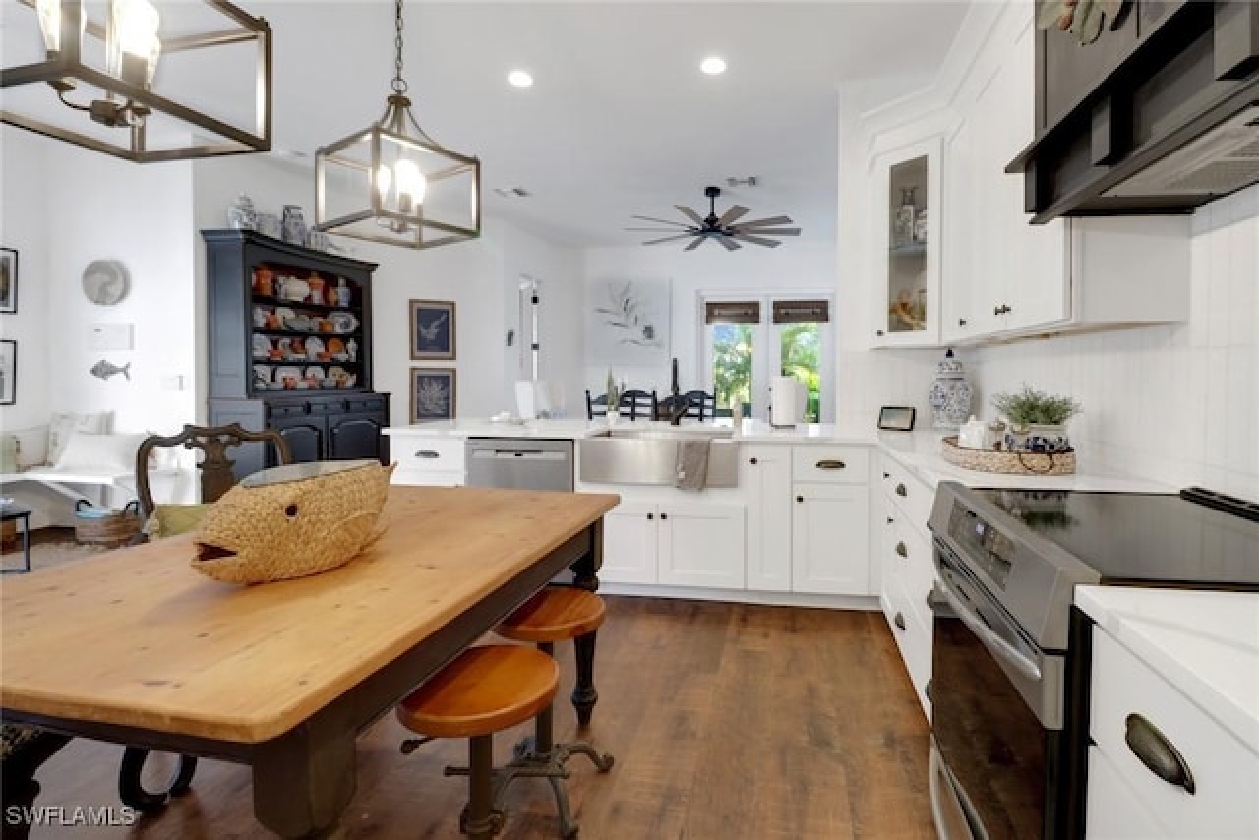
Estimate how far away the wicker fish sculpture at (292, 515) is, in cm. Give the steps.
Opposite edges: (193, 536), (385, 508)
Physical size ≈ 35.3 cm
Size in pixels = √((385 - 193)² + (536 - 508)²) = 194 px
Focal length ≈ 730 px
Depth = focal length · physical size / size in pixels = 730 · 35.3 / 194 = 132.8 cm
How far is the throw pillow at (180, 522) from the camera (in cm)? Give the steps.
Opposite edges: (144, 532), (208, 504)
Physical size ≈ 21.6 cm
Size in pixels = √((208 - 144)² + (532 - 504)²) = 70 px
Depth = focal length · physical size / size in pixels = 730 · 21.6 / 70 = 225.3 cm
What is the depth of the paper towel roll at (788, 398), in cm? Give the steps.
Opposite edges: (788, 375), (788, 426)
Physical size ≈ 26.7 cm
Size in pixels = 426 - 375 = 51 px
Depth = focal length · physical size / size in pixels = 730 · 26.7 / 51 = 382.2 cm
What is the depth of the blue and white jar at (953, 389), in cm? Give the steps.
Opposite edges: (950, 348), (950, 430)
Physical size ≈ 40.1 cm
Size in pixels = 430 - 348 = 82 px
Depth = focal length · physical size / size in pixels = 730 · 40.1 / 82 = 357.0 cm
